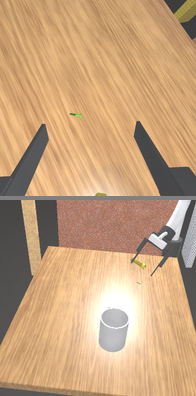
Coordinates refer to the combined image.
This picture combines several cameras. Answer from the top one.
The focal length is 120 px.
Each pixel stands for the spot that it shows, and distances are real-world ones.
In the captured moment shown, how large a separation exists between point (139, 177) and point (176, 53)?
1.050 feet

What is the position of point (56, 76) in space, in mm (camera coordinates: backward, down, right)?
(-186, -34, -66)

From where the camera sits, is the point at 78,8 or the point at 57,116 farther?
the point at 78,8

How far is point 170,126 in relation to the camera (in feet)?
0.759

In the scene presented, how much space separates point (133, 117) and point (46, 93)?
5.96 inches

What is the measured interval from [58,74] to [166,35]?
1.074 ft

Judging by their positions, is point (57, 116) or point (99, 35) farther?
point (99, 35)

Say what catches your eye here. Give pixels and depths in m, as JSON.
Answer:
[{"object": "bolt", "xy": [76, 115], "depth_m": 0.173}]

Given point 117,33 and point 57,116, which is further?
point 117,33

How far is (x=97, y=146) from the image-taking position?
0.173 m

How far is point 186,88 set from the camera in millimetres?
285

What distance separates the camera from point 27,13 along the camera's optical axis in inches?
8.02

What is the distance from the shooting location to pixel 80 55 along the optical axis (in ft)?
0.698

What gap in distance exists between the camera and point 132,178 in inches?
6.91

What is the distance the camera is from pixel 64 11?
0.233 meters

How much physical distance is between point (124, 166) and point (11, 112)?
0.177m

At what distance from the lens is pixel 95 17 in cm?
25.6

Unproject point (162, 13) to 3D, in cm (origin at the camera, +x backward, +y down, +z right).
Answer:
(-36.1, -26.4, 20.3)
